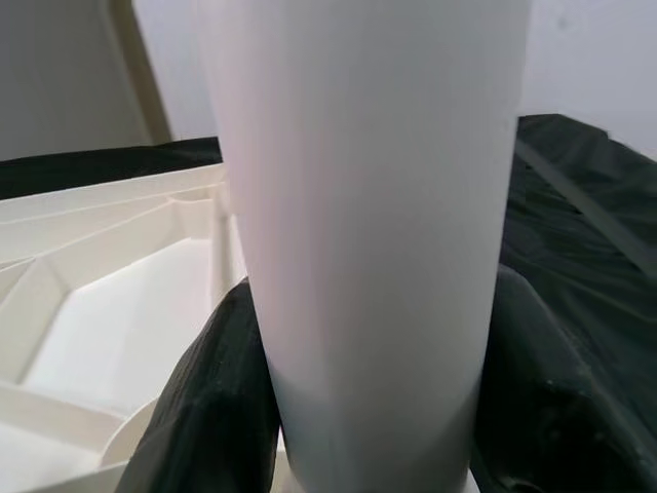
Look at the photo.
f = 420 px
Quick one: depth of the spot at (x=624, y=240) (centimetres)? roughly 33.2 centimetres
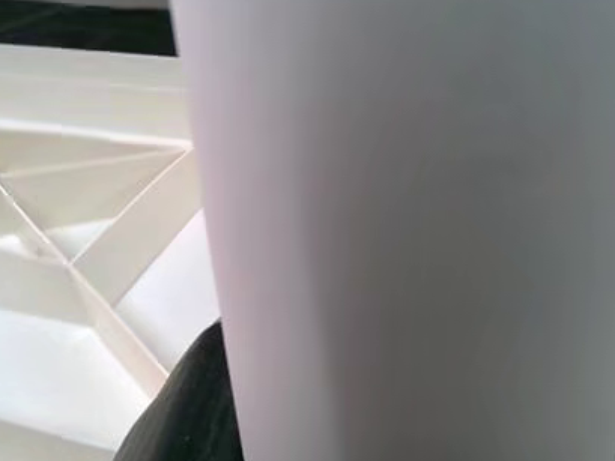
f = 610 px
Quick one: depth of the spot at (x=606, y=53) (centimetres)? roughly 4.1 centimetres
